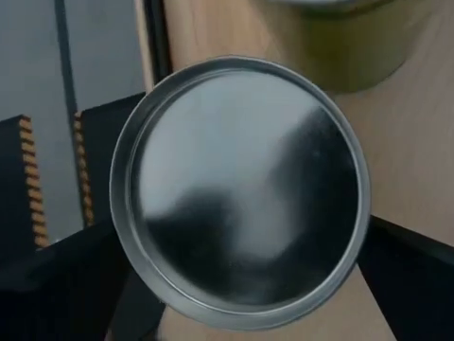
Please say distance from gripper finger tip until the can located at (270, 264). In inches, please. Reply in plain English.
Approximately 1.1 inches.
